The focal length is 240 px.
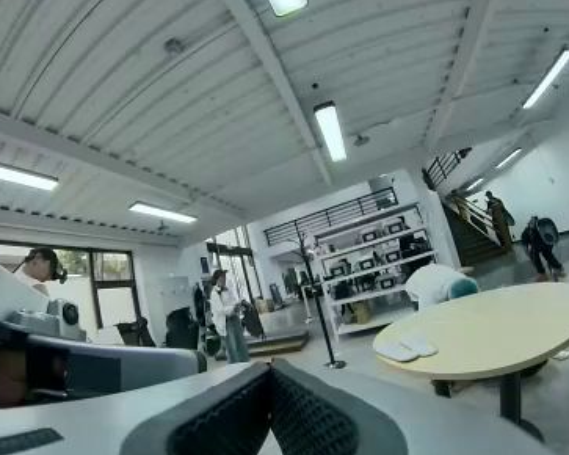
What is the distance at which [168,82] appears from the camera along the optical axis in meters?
1.754

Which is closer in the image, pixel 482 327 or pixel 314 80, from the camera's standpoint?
pixel 482 327

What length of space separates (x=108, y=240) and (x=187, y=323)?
3.569 m

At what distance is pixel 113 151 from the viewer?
226.5 cm

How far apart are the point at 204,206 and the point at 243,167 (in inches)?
44.45

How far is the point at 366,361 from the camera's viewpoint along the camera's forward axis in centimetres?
268.7

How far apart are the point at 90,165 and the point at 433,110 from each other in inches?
183.04

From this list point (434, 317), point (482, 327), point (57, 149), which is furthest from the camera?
point (57, 149)

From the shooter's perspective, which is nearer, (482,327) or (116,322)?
(482,327)

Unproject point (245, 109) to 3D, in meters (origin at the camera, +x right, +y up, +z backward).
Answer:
(-0.409, 1.277, -2.397)

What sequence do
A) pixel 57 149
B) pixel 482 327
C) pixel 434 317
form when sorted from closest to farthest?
pixel 482 327, pixel 434 317, pixel 57 149

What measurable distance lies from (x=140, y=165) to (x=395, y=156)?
4412mm

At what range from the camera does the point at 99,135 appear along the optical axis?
1.971 metres

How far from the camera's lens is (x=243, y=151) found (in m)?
3.159

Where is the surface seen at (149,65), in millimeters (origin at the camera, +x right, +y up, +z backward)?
(-1048, 1311, -1528)

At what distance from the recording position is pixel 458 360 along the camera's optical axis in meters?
0.650

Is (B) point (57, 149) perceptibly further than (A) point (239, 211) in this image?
No

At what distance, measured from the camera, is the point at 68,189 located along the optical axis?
97.82 inches

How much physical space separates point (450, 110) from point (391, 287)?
2.873 m

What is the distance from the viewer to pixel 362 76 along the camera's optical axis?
7.590ft

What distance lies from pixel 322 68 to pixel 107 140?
232.3 centimetres

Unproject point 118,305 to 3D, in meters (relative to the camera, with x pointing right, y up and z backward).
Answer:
(-3.313, -1.524, -3.955)

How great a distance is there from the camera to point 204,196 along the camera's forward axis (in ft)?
12.983
